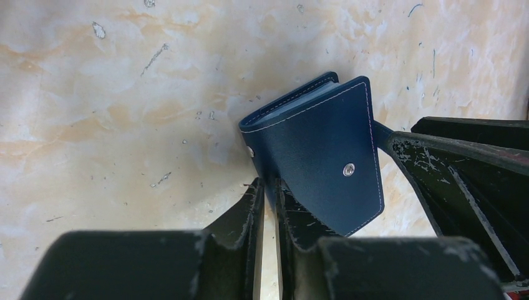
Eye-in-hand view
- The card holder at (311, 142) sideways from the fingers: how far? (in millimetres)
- Looks like 23 mm right.
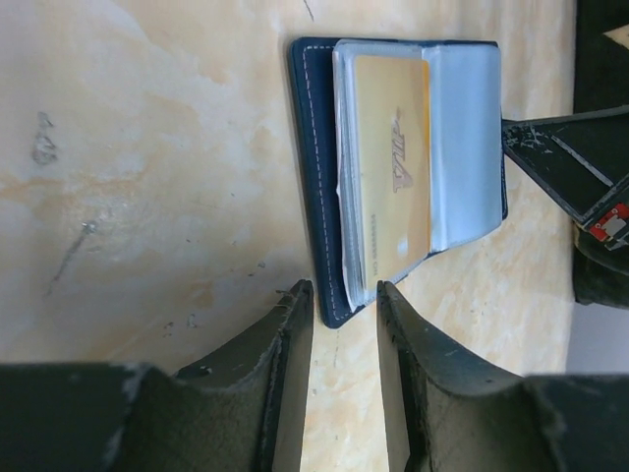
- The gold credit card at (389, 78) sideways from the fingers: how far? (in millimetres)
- Looks like 17 mm right.
